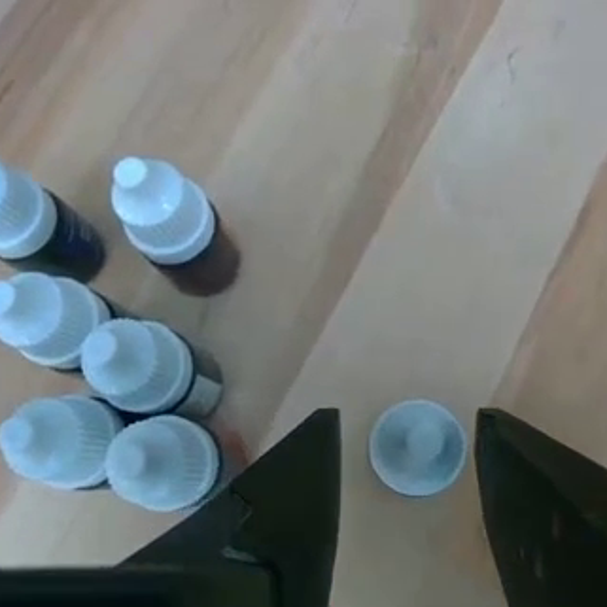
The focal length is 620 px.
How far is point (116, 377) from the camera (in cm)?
10.8
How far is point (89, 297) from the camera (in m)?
0.122
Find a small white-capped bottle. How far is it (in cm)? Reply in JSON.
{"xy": [44, 311], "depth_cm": 11.0}
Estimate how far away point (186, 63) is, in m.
0.169
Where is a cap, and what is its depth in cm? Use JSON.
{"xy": [165, 462], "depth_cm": 10.8}
